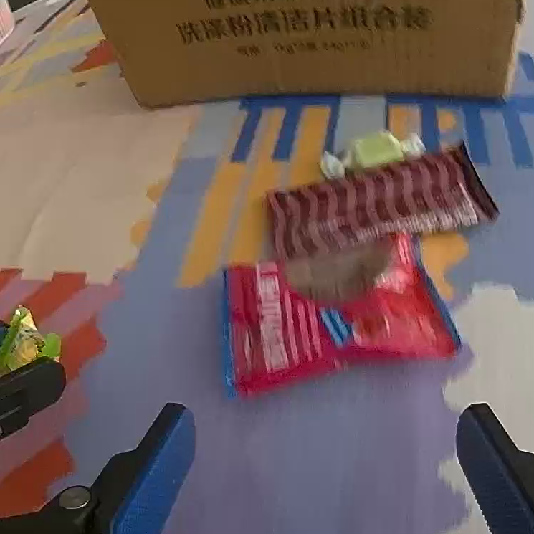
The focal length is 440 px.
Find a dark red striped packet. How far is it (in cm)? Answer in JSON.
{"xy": [425, 194], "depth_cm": 18.4}
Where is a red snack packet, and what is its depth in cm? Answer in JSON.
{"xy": [310, 317], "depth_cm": 15.3}
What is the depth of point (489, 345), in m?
0.157
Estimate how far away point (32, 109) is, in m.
0.313
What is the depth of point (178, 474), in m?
0.097
